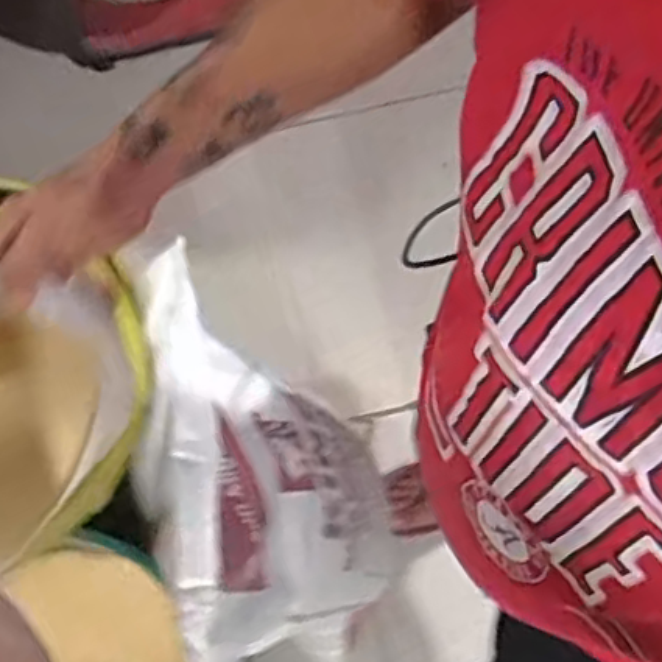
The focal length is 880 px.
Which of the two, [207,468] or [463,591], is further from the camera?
[463,591]

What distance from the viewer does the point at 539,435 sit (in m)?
0.375

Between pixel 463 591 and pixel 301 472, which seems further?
pixel 463 591

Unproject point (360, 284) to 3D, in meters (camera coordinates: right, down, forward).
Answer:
(0.052, -0.082, 1.545)

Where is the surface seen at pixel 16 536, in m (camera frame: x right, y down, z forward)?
(-0.201, 0.132, 0.559)

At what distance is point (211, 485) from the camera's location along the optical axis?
2.987 ft

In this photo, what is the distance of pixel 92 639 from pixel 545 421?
93.3 cm

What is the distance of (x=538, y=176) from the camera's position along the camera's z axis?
1.127 ft

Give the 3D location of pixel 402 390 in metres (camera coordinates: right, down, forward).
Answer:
(0.123, 0.102, 1.513)

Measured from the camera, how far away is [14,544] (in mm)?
557

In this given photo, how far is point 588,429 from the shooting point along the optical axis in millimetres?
346

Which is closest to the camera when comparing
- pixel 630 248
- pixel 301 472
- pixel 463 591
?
pixel 630 248

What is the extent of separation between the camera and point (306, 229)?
1.511m

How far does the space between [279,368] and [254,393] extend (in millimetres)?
407

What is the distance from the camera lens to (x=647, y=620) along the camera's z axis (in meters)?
0.385

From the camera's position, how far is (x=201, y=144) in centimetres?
58.2

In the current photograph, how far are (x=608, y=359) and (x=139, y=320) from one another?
74.2 cm

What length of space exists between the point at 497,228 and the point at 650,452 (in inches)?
4.27

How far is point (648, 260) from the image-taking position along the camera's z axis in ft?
0.950

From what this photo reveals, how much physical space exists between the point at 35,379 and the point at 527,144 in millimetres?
398

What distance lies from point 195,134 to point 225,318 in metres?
0.876

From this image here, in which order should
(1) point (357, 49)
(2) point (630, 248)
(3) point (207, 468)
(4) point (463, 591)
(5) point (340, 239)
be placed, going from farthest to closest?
(5) point (340, 239)
(4) point (463, 591)
(3) point (207, 468)
(1) point (357, 49)
(2) point (630, 248)

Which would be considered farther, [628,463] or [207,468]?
[207,468]
